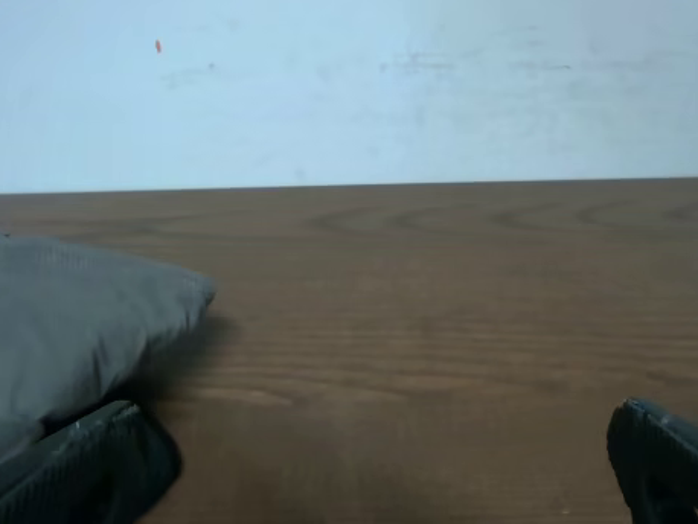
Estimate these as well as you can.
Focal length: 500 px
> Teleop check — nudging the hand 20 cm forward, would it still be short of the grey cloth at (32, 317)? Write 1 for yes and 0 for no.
0
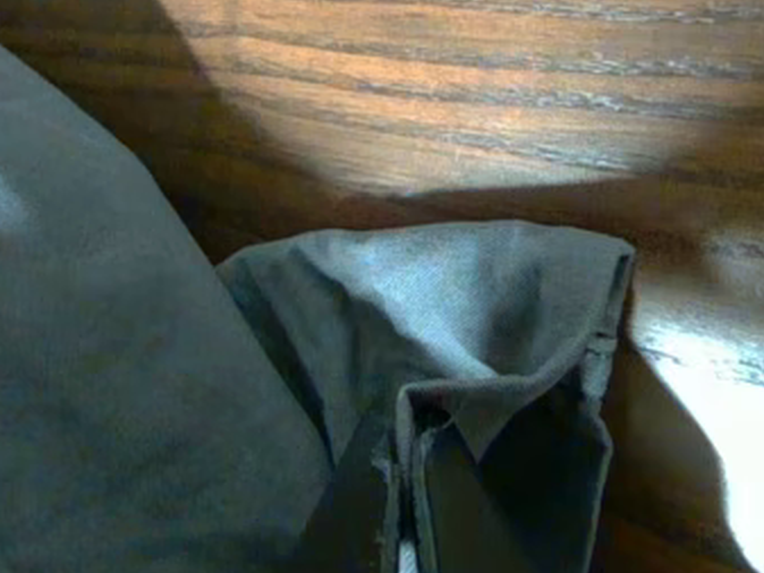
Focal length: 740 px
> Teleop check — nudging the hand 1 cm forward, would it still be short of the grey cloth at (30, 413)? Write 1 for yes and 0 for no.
1
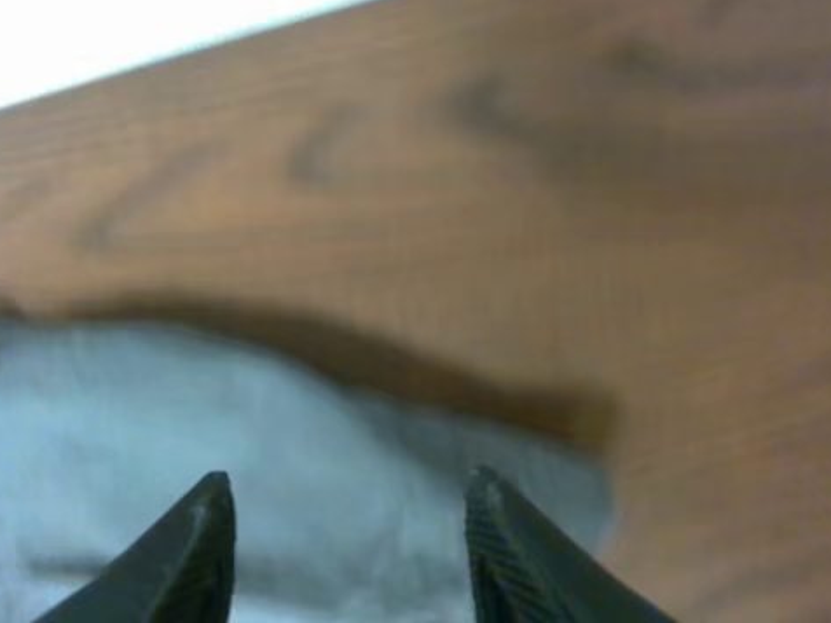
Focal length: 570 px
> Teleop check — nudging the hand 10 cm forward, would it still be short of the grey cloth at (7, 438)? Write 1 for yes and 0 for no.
1
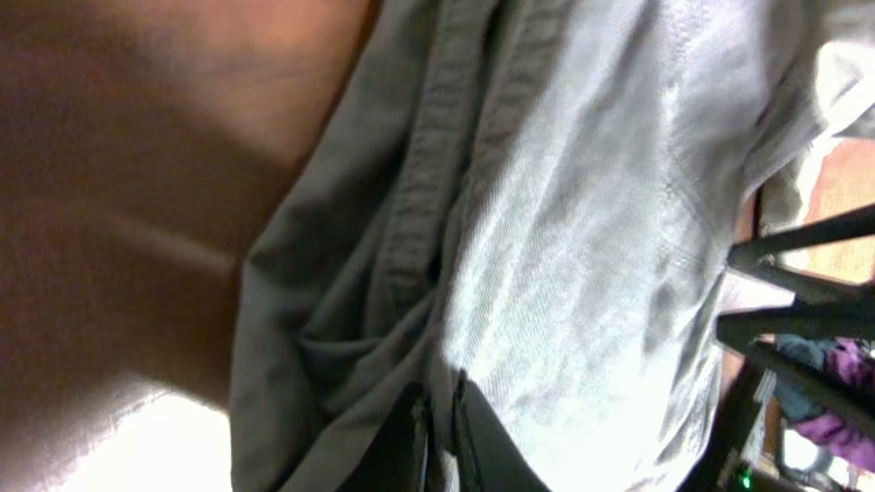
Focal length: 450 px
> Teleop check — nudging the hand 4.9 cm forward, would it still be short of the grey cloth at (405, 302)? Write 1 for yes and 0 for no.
0
